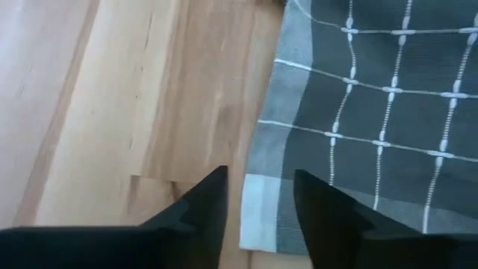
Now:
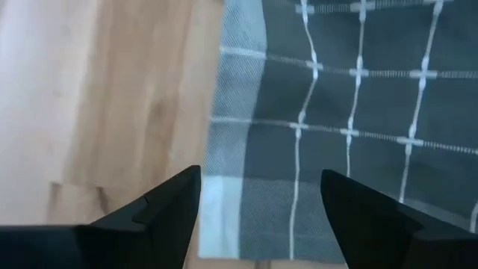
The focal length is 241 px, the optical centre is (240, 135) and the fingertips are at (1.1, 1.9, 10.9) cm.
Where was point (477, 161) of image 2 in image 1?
out of view
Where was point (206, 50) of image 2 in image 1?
[265, 63]
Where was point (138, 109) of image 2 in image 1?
[207, 112]
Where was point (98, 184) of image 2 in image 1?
[172, 178]
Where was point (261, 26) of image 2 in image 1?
[309, 44]
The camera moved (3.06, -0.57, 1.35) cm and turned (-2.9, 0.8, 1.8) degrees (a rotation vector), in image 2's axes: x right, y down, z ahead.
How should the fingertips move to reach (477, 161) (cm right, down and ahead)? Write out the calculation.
Same point in image 1: out of view, so can't triangulate
Estimated depth ~ 12.4 cm
Right of the camera = (x - centre x) * depth / focal length = (477 - 240) * 12.4 / 241 = 12.2 cm
Down from the camera = (y - centre y) * depth / focal length = (161 - 135) * 12.4 / 241 = 1.3 cm
Offset = (right, down, depth) - fingertips = (12.2, 1.3, 12.4) - (1.1, 1.9, 10.9) = (11.1, -0.6, 1.5) cm
Between the fingers? no
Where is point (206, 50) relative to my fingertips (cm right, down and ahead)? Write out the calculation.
Same point in image 1: (265, 63)
Lens distortion: small
Without the rotation = (265, 63) rotated by (2.9, -0.8, -1.8) degrees = (259, 49)
Shift in x = 259 - 206 = 53 px
Pixels from centre = 259 - 240 = 19 px
Depth = (focal length * move right - pixels from centre * move ahead) / shift = (241 * 3.06 - 19 * 1.35) / 53 = (737.46 - 25.65) / 53 = 711.81 / 53 = 13.4 cm
Right of the camera = (x - centre x) * depth / focal length = (206 - 240) * 13.4 / 241 = -1.9 cm
Down from the camera = (y - centre y) * depth / focal length = (50 - 135) * 13.4 / 241 = -4.7 cm
Offset = (right, down, depth) - fingertips = (-1.9, -4.7, 13.4) - (1.1, 1.9, 10.9) = (-3.0, -6.6, 2.5) cm
Between the fingers? no
